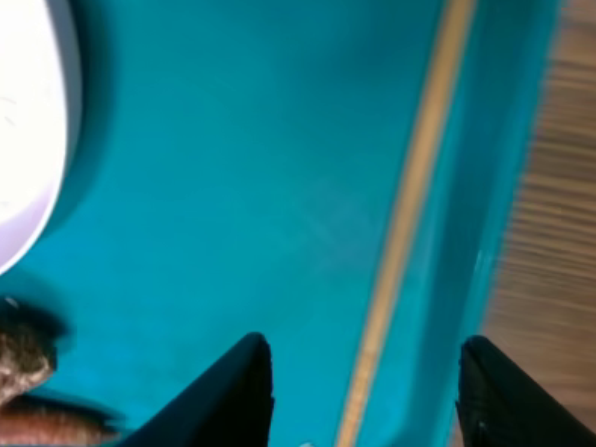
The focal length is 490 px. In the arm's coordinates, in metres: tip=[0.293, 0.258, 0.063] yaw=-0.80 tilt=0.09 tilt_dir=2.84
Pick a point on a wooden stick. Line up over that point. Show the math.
Wooden stick: pixel (425, 147)
Where the gripper would land: (382, 196)
Offset right in the picture ≈ 0.012 m
Offset up in the picture ≈ 0.017 m
Picture right, in the arm's axes = (cos(yaw), sin(yaw)) = (cos(-0.80), sin(-0.80)) = (0.697, -0.717)
Picture up, in the arm's axes = (-sin(yaw), cos(yaw)) = (0.717, 0.697)
Move = offset right × picture right + offset up × picture up = 0.012 × (0.697, -0.717) + 0.017 × (0.717, 0.697) = (0.021, 0.003) m
Goal = tip + move = (0.293, 0.258) + (0.021, 0.003) = (0.314, 0.261) m
Length of the move = √(0.021² + 0.003²) = 0.021 m
Already lined up (within 0.02 m)? 0.021 ≥ 0.02, so no
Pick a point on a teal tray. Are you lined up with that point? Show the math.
Teal tray: pixel (257, 14)
Where the gripper would land: (382, 196)
Offset right in the picture ≈ -0.035 m
Offset up in the picture ≈ 0.053 m
Picture right, in the arm's axes = (cos(yaw), sin(yaw)) = (cos(-0.80), sin(-0.80)) = (0.697, -0.717)
Picture up, in the arm's axes = (-sin(yaw), cos(yaw)) = (0.717, 0.697)
Move = offset right × picture right + offset up × picture up = -0.035 × (0.697, -0.717) + 0.053 × (0.717, 0.697) = (0.014, 0.062) m
Goal = tip + move = (0.293, 0.258) + (0.014, 0.062) = (0.307, 0.320) m
Length of the move = √(0.014² + 0.062²) = 0.064 m
Lined up (within 0.02 m)? 0.064 ≥ 0.02, so no
